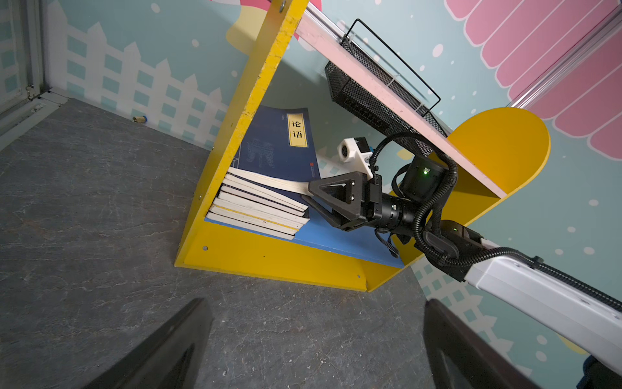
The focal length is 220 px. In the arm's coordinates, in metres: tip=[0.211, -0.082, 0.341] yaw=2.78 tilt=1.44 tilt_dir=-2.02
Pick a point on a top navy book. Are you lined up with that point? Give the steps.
Top navy book: pixel (269, 145)
Where the gripper would land if it went straight down: below the picture
Offset right in the picture ≈ -0.026 m
Offset up in the picture ≈ 0.291 m
Picture right, in the arm's axes = (cos(yaw), sin(yaw)) = (cos(2.78), sin(2.78)) = (-0.935, 0.354)
Picture up, in the arm's axes = (-sin(yaw), cos(yaw)) = (-0.354, -0.935)
Move = offset right · picture right + offset up · picture up = -0.026 · (-0.935, 0.354) + 0.291 · (-0.354, -0.935) = (-0.079, -0.281) m
Target = tip + move = (0.211, -0.082) + (-0.079, -0.281) = (0.132, -0.363) m
Distance to move = √((-0.079)² + (-0.281)²) = 0.292 m
Lined up (within 0.02 m)? 0.292 ≥ 0.02, so no
